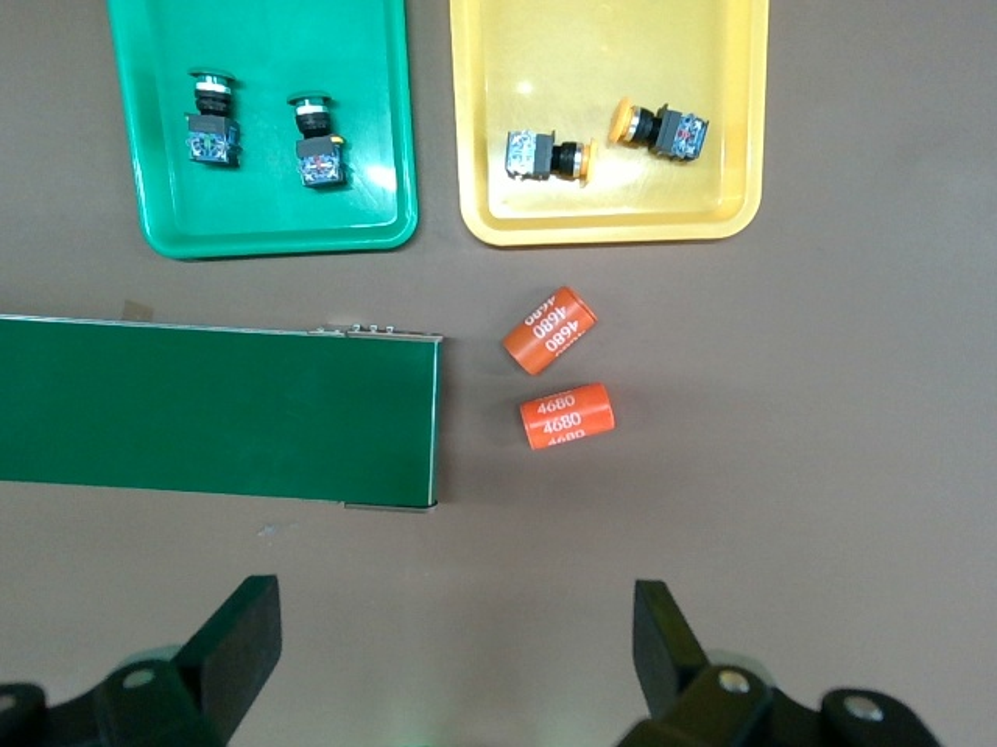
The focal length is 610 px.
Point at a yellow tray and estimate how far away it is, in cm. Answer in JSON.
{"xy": [608, 220], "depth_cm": 55.3}
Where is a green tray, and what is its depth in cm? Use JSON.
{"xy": [267, 220], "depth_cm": 56.3}
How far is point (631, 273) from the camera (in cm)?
56.7
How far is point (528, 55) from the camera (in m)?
0.53
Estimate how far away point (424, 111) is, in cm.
54.4
